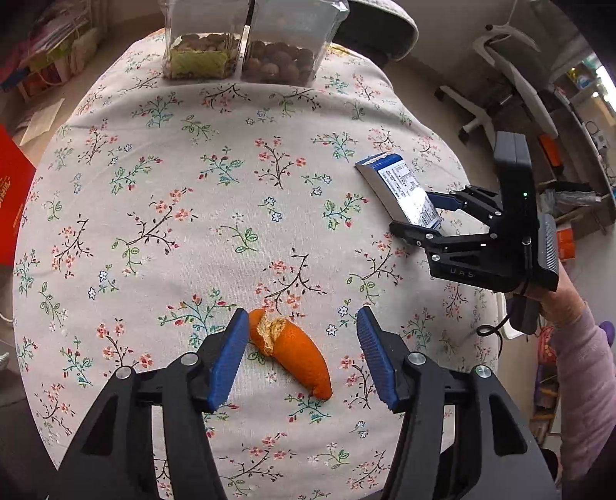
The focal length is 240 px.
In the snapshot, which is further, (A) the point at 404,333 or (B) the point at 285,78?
(B) the point at 285,78

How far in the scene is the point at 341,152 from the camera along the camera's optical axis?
23.5 centimetres

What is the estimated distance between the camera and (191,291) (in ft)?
0.525

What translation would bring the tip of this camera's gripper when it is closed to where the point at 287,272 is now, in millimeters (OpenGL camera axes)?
(-12, 21, -56)

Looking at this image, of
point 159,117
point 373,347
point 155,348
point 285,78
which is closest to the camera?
point 373,347

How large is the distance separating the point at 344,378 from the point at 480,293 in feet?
0.757

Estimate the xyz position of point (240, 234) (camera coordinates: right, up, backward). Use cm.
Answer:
(-5.0, 1.6, -18.2)

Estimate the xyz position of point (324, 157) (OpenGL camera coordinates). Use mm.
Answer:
(22, 98, -226)

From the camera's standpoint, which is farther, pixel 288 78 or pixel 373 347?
pixel 288 78

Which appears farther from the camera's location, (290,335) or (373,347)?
(290,335)

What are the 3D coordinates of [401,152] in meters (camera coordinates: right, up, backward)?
(0.127, 0.132, -0.268)

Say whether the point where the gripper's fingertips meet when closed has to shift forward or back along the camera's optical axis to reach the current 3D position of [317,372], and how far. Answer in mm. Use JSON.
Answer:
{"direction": "forward", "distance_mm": 27}

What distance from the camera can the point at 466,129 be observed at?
81.7cm

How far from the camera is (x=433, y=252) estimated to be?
169mm

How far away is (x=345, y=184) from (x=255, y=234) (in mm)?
103

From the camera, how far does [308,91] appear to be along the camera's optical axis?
0.748ft

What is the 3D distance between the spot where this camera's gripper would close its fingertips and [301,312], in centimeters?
5.3

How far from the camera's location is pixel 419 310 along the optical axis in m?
0.217

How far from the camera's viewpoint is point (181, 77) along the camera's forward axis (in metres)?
0.197

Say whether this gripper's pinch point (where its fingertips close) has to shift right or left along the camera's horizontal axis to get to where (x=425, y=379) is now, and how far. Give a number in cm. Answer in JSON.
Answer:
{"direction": "right", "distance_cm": 4.2}

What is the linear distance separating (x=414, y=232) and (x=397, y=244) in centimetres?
3.3

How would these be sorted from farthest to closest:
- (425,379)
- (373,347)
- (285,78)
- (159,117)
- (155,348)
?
(285,78), (159,117), (155,348), (373,347), (425,379)

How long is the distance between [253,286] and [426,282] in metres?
0.177

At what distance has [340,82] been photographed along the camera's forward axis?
0.266 meters

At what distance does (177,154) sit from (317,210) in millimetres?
140

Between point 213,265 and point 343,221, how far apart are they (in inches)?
4.70

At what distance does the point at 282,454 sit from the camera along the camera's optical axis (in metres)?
0.144
